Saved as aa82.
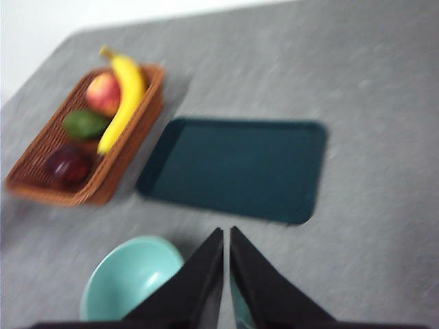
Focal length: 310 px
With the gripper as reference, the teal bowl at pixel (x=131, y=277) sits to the left.
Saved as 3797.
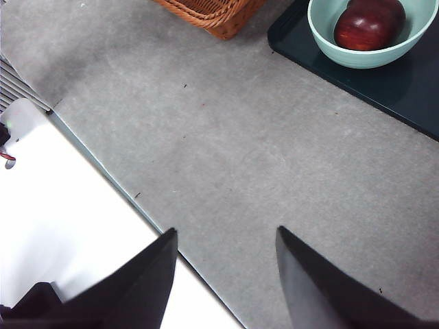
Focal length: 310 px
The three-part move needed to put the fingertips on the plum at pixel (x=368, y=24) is 14 centimeters right, 9 centimeters up and 23 centimeters forward.
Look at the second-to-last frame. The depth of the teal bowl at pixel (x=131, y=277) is 38 centimeters.
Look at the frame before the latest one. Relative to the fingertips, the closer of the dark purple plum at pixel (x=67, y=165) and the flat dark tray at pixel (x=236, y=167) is the flat dark tray.
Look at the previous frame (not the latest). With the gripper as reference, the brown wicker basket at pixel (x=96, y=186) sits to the left.
